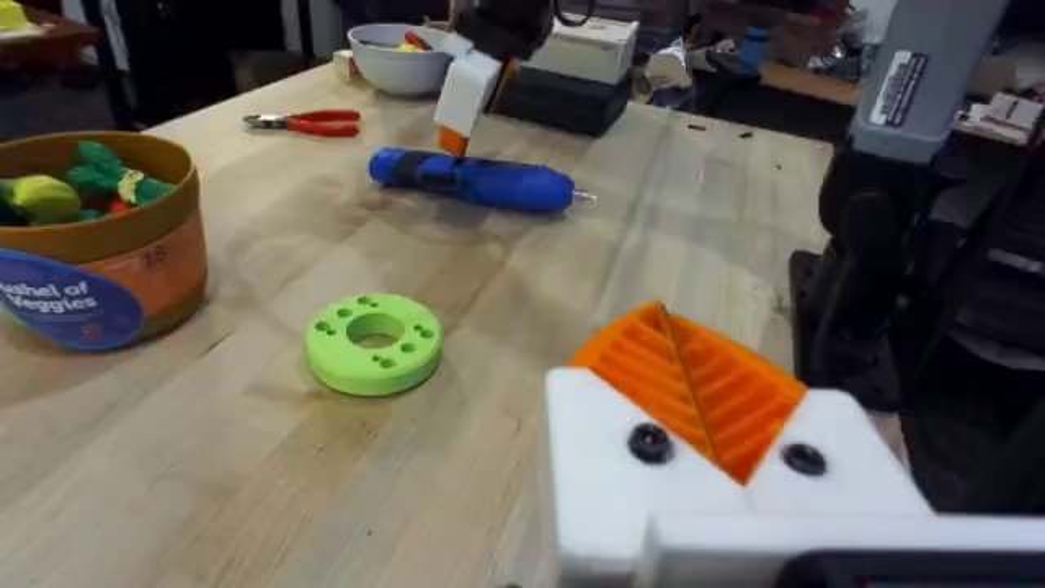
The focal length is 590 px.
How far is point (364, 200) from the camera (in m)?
0.587
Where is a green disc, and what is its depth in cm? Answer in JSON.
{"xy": [376, 334], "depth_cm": 42.0}
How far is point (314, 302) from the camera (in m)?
0.446
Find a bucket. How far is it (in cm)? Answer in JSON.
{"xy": [103, 278], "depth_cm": 34.6}
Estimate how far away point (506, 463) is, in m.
0.345
